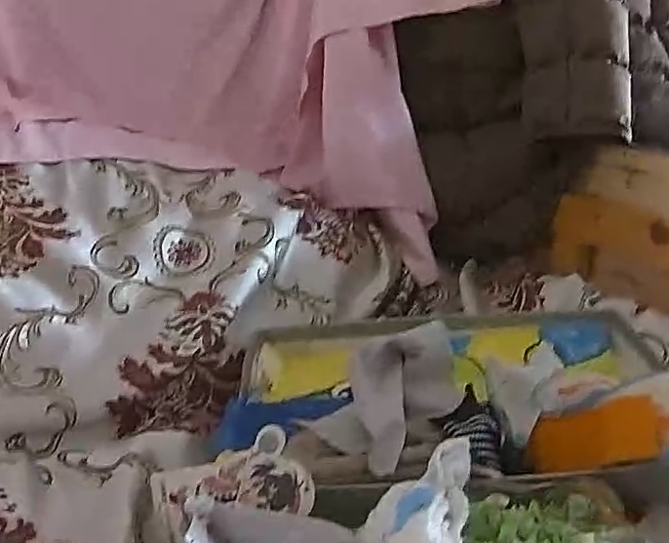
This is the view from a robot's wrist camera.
Q: The spot at pixel (505, 10) is how far from the camera?
A: 88.7 cm
Q: The spot at pixel (370, 295) is how far from the camera?
A: 78.0 cm
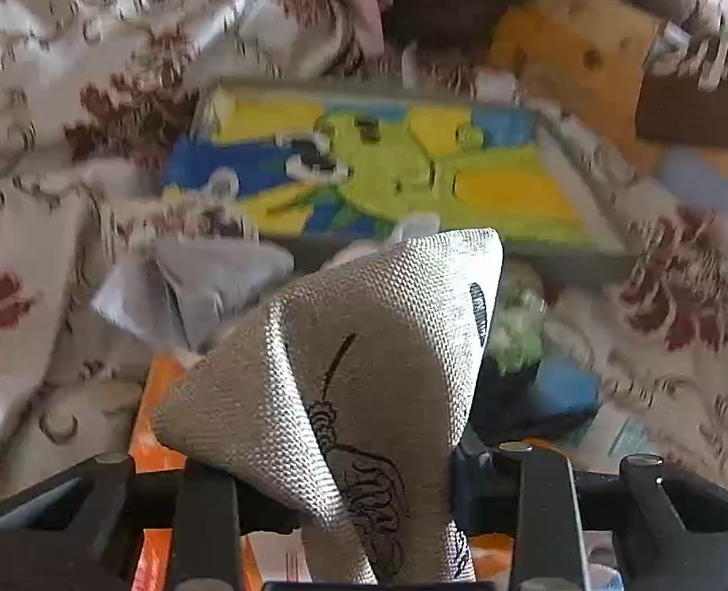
Q: The spot at pixel (418, 29) is how far from the camera?
A: 77.7 cm
Q: The spot at pixel (422, 67) is how far from the camera?
A: 73.0 cm
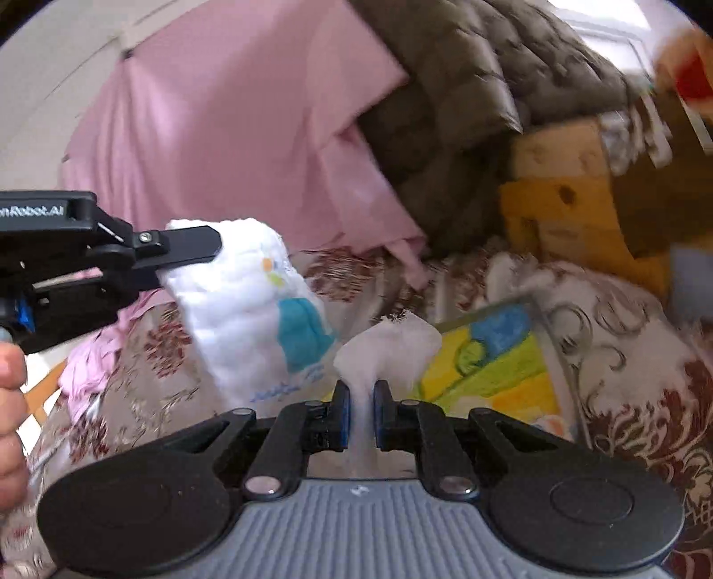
Q: The spot at pixel (128, 87) is how far from the camera?
A: 71.9 cm
Q: The spot at pixel (503, 51) is how far from the camera?
A: 41.7 cm
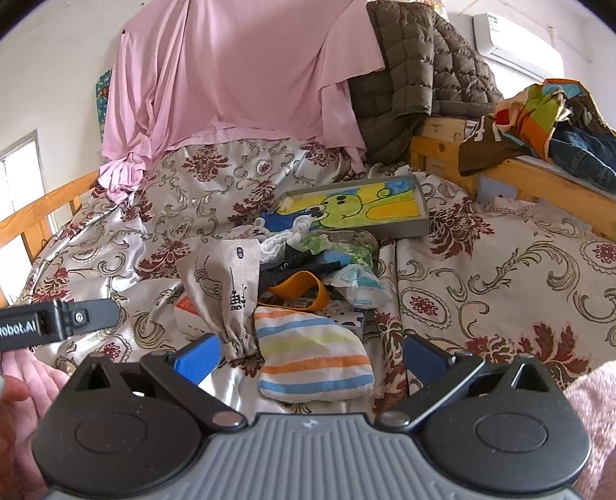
Q: The spot at pixel (491, 312) is how far from the camera?
A: 32.8 cm
Q: The spot at pixel (439, 255) is how far from the camera?
A: 44.8 cm
